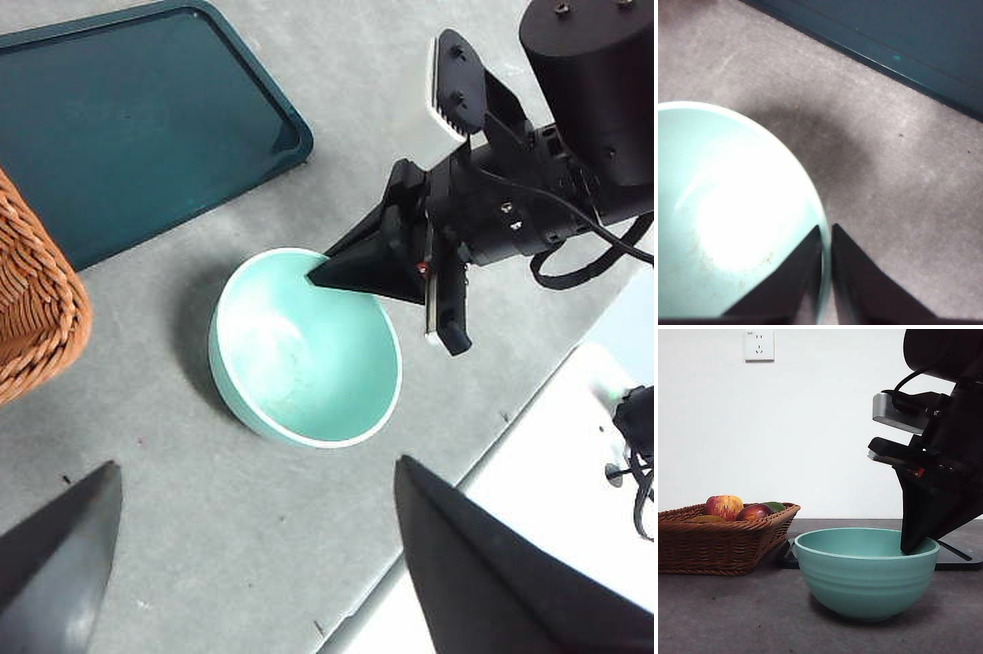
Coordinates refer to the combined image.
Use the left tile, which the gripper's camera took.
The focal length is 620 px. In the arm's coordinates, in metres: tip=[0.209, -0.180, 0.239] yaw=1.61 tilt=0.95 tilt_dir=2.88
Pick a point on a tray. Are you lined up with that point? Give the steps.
Tray: pixel (108, 123)
Where the gripper would land if it went straight down: (93, 606)
Error right in the picture ≈ -0.033 m (as if seen from straight overhead; perspective puts the point's pixel right of the landing spot)
Error up in the picture ≈ 0.293 m
Picture right, in the arm's axes = (cos(yaw), sin(yaw)) = (cos(1.61), sin(1.61)) = (-0.039, 0.999)
Picture up, in the arm's axes = (-sin(yaw), cos(yaw)) = (-0.999, -0.039)
Move = error right × picture right + error up × picture up = -0.033 × (-0.039, 0.999) + 0.293 × (-0.999, -0.039) = (-0.291, -0.044) m
New position = tip + move = (0.209, -0.180) + (-0.291, -0.044) = (-0.082, -0.224) m
Distance to move = √((-0.291)² + (-0.044)²) = 0.294 m
Lined up (within 0.02 m)? 0.294 ≥ 0.02, so no
